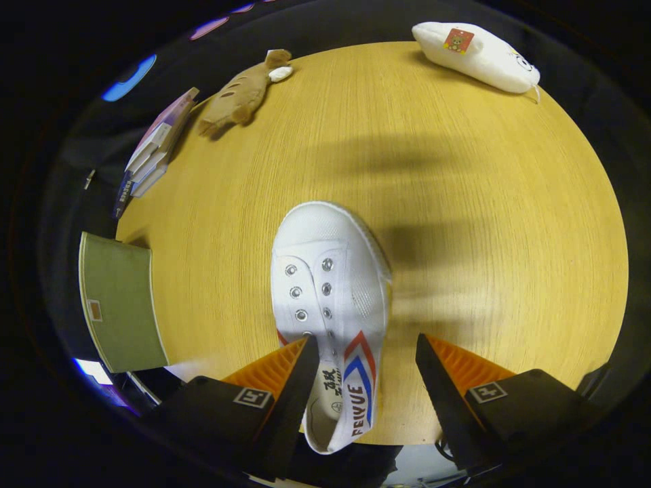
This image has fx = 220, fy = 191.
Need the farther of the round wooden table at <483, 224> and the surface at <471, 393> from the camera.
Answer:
the round wooden table at <483, 224>
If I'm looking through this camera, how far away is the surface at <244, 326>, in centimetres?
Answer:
Roughly 22.5cm.
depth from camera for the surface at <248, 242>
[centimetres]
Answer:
24.0cm, roughly.
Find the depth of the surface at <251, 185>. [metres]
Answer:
It's about 0.256m away.
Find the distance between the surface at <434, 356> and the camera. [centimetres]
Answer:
9.8cm or so.
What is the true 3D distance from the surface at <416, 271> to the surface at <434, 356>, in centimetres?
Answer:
Approximately 8.6cm.
